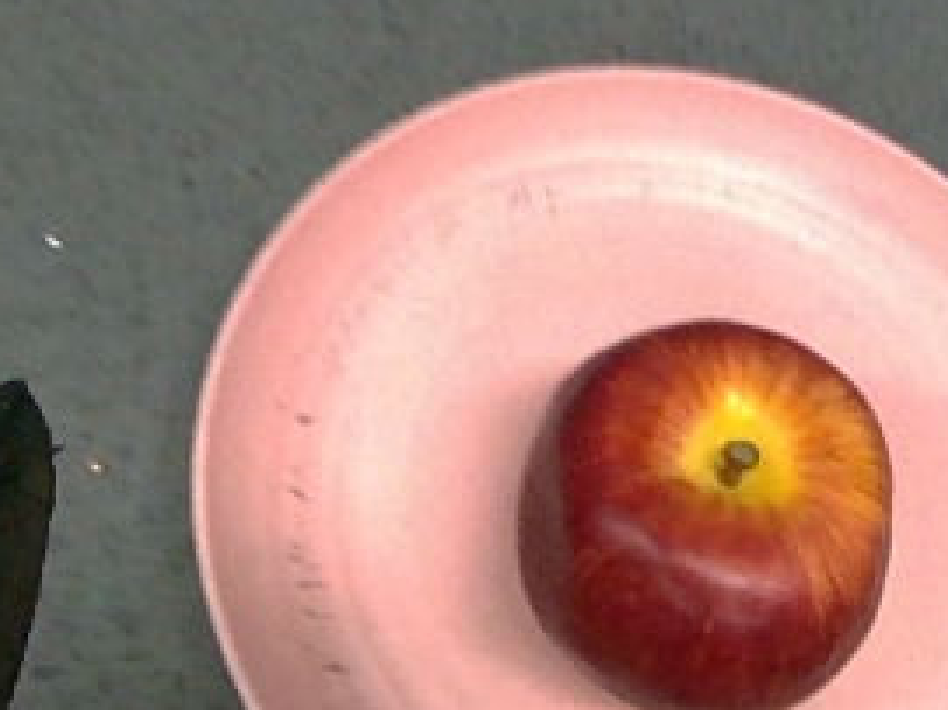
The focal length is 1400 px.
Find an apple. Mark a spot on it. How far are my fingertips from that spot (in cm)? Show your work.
Where the fingertips would meet: at (629, 432), depth ≈ 10.2 cm
Apple: at (711, 473), depth ≈ 27.0 cm
Forward = object depth - fingertip depth = 27.0 - 10.2 = 16.8 cm
Right of the fingertips ≈ 3.3 cm
Down from the fingertips ≈ 3.9 cm
Distance = √(forward² + right² + down²) = √(16.8² + 3.3² + 3.9²) = 17.6 cm
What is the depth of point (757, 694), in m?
0.262
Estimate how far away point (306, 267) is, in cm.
34.3
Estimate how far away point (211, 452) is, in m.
0.306
